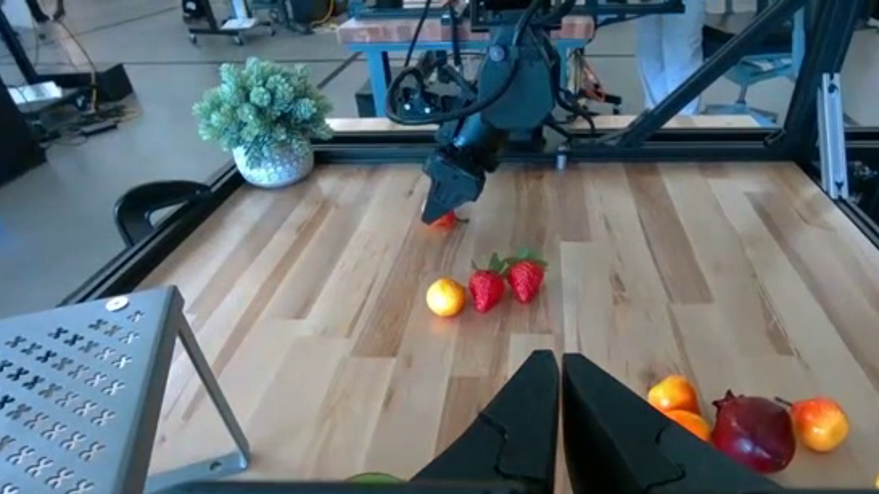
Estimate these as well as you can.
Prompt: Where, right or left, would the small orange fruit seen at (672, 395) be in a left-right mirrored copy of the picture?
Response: Left.

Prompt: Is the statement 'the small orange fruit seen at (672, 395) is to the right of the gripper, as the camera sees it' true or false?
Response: True.

